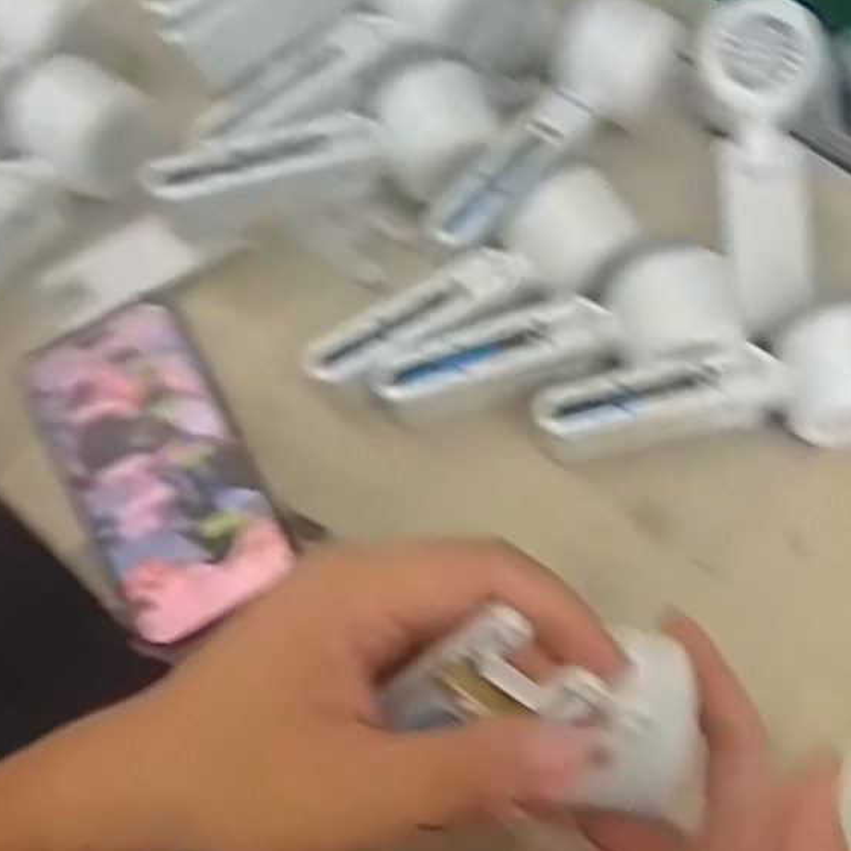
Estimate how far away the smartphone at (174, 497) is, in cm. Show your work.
Edge pixels: (83, 325), (228, 615)
Actual size across the line of sight ≈ 15.1 cm
Size in the image = √((228 - 83)² + (615 - 325)²) = 324 px
Focal length ≈ 950 px
Distance from the camera = focal length · actual size / size in the image = 950 · 15.1 / 324 = 44.3 cm
